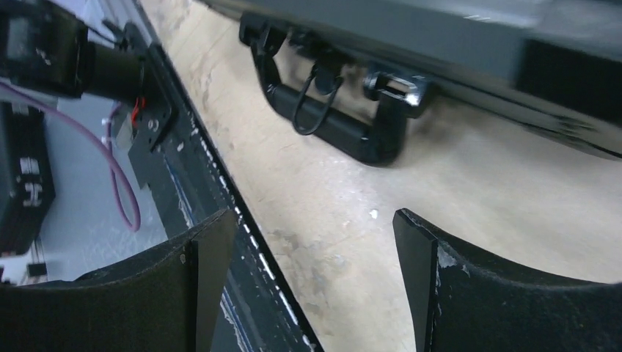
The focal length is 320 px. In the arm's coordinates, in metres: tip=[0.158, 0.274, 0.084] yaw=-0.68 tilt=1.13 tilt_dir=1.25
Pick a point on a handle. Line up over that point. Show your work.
Handle: pixel (345, 136)
Spot straight below the gripper: (385, 214)
Offset right in the picture ~ -0.016 m
Offset up in the picture ~ 0.051 m
Picture right, in the arm's axes = (cos(yaw), sin(yaw)) = (cos(-0.68), sin(-0.68)) = (0.778, -0.629)
Picture up, in the arm's axes = (-sin(yaw), cos(yaw)) = (0.629, 0.778)
Move = offset right * picture right + offset up * picture up = -0.016 * (0.778, -0.629) + 0.051 * (0.629, 0.778) = (0.020, 0.050) m
Target = tip + move = (0.158, 0.274) + (0.020, 0.050) = (0.178, 0.324) m
Distance to move = sqrt(0.020**2 + 0.050**2) = 0.054 m
Lined up before moving (within 0.02 m)? 0.054 >= 0.02, so no
